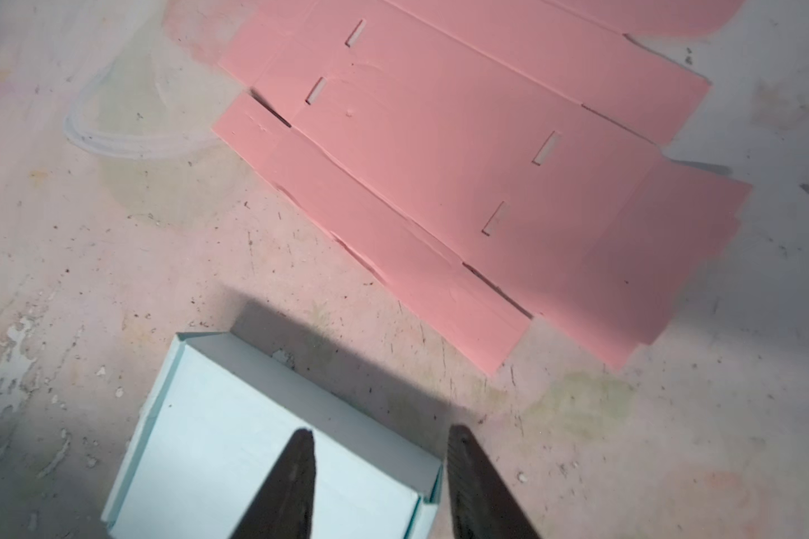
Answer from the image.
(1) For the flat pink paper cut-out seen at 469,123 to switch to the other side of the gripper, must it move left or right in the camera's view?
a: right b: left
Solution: b: left
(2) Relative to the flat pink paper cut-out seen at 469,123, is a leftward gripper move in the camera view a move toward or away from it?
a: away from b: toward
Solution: a: away from
